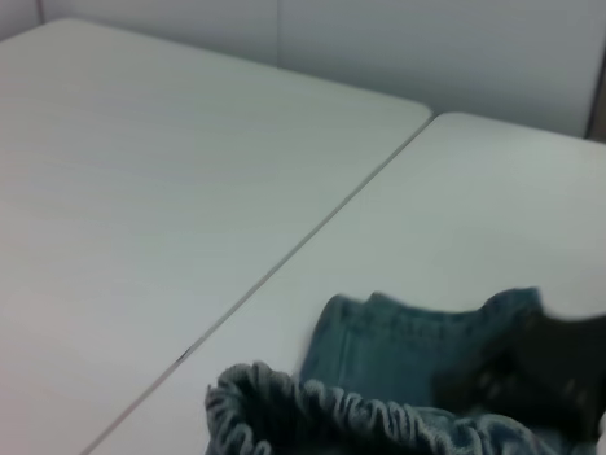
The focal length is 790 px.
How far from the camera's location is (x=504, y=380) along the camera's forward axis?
0.48m

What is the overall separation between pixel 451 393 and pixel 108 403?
0.22 meters

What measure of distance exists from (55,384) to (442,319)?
279 millimetres

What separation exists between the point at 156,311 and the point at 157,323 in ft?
0.04

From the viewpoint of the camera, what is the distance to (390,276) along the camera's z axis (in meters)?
0.64

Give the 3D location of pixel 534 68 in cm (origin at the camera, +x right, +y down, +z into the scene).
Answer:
(25.6, -17.7, 89.2)

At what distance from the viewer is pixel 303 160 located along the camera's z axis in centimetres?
79.1

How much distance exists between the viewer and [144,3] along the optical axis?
3.502 ft

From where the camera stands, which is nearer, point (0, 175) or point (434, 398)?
point (434, 398)

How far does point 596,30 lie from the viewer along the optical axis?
2.772 ft

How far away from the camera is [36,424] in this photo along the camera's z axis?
1.667 feet

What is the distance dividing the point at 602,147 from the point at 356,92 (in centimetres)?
27.1

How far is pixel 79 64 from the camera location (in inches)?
38.86

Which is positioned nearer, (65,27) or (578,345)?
(578,345)

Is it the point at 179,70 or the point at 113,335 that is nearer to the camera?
the point at 113,335

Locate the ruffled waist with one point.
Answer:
(381, 433)

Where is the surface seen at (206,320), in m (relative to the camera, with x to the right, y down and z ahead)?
(-0.072, 0.070, 0.591)

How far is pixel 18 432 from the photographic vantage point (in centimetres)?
50.3
